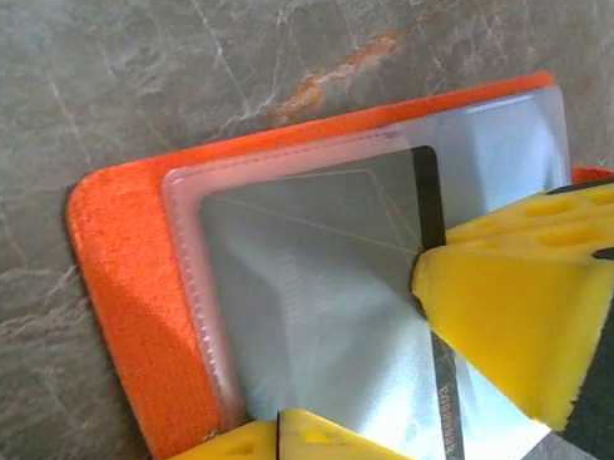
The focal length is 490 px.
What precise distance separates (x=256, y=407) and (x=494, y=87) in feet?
0.424

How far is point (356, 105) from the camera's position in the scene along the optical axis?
0.119m

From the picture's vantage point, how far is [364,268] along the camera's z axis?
4.23 inches

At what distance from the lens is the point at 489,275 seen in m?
0.098

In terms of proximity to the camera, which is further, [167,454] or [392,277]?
[392,277]

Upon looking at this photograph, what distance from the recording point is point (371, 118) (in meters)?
0.117

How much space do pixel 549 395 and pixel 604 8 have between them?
0.746 feet

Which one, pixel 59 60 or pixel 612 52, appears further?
pixel 612 52

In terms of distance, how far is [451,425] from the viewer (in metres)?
0.128

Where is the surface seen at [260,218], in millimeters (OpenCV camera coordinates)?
(-9, -2, 91)

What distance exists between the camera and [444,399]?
12.5 centimetres

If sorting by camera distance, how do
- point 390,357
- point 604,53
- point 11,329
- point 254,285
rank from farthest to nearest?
1. point 604,53
2. point 390,357
3. point 254,285
4. point 11,329

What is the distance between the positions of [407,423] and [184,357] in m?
0.062

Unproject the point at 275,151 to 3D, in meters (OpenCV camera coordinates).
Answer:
(-0.006, -0.015, 0.096)

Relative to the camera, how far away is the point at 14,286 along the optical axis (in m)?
0.067

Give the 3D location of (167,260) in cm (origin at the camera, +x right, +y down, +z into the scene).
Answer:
(-2.3, 0.5, 8.1)

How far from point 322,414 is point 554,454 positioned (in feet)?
0.482

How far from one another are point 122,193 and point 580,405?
0.088 m

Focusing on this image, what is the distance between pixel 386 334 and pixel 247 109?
0.189ft

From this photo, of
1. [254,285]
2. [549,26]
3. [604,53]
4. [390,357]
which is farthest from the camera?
[604,53]

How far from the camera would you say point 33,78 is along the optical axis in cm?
7.0

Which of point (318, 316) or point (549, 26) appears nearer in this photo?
point (318, 316)

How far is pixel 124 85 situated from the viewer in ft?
0.260
